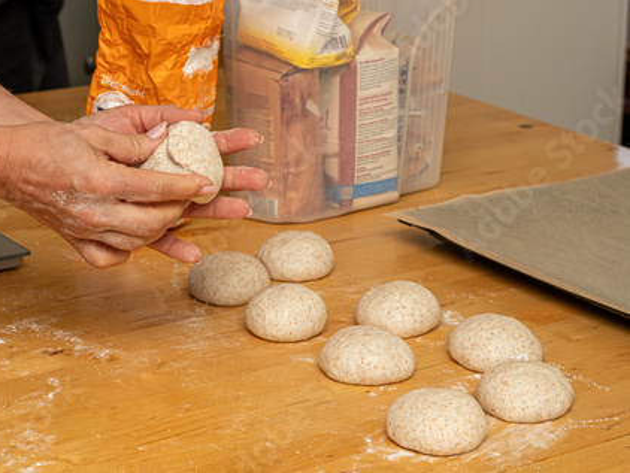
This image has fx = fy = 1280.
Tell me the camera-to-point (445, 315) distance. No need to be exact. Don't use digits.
one hundred three centimetres
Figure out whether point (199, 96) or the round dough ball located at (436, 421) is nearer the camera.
the round dough ball located at (436, 421)
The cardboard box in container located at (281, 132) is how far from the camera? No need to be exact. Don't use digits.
one hundred fourteen centimetres
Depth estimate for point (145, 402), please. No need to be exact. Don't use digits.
ninety-one centimetres
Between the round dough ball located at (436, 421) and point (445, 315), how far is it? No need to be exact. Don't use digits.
nineteen centimetres
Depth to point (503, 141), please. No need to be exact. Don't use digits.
one hundred forty-one centimetres
